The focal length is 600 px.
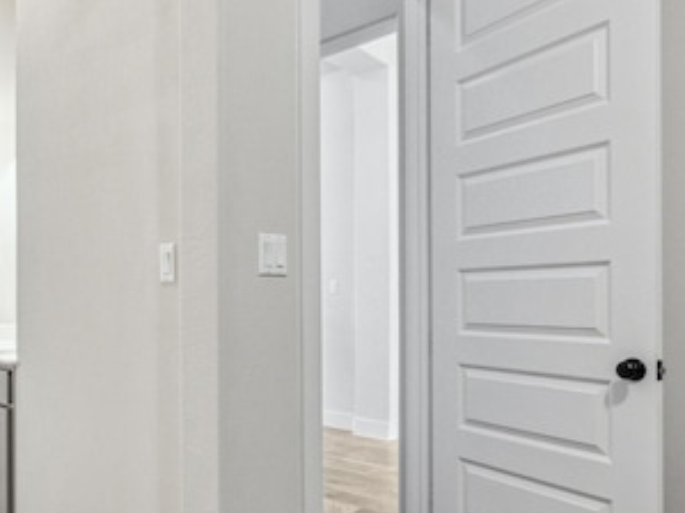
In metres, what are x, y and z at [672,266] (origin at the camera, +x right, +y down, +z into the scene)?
(1.03, 0.05, 2.12)

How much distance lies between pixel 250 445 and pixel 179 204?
0.64 meters

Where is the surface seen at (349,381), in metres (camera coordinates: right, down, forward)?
(0.02, 1.05, 4.94)

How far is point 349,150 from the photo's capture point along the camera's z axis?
5.14 m

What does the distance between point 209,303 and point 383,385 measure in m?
3.46

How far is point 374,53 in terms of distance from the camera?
4762 millimetres

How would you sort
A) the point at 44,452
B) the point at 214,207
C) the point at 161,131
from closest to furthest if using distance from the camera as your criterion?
the point at 214,207 < the point at 161,131 < the point at 44,452

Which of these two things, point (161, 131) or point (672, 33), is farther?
point (672, 33)

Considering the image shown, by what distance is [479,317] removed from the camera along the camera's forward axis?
2.19 meters

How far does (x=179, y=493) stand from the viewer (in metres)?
1.56

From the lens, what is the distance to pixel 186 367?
1.42 m

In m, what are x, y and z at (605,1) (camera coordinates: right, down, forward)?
(0.72, -0.71, 1.91)

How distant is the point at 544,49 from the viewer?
2055mm

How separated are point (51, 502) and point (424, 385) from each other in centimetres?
145

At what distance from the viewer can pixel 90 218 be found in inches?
73.9

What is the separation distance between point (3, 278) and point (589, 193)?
119 inches

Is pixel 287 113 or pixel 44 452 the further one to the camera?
pixel 44 452

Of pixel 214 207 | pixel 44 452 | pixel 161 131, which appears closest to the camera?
pixel 214 207

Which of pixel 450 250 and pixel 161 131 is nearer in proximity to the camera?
pixel 161 131

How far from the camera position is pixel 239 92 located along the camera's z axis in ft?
4.88

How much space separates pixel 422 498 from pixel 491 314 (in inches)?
30.8

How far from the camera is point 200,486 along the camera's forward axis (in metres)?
1.38

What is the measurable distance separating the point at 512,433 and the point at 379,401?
269 cm
